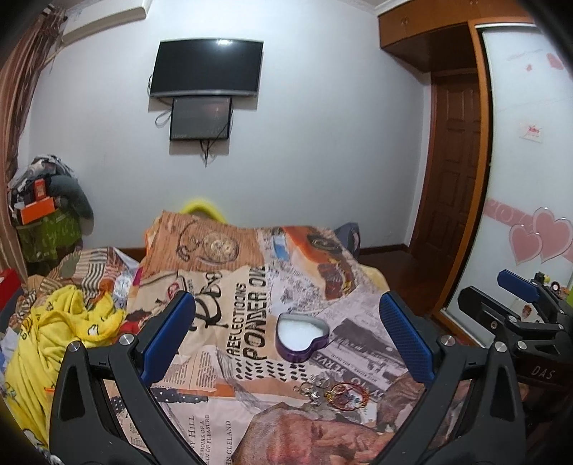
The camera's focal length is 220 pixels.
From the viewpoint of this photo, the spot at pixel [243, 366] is 0.283 m away.
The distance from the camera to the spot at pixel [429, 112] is 1.626 m.
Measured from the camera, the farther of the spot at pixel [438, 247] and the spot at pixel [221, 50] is the spot at pixel [438, 247].
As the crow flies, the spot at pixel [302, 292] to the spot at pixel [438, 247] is 1.833 m.
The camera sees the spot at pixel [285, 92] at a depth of 1.314 m.
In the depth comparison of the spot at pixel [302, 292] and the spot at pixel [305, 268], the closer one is the spot at pixel [302, 292].
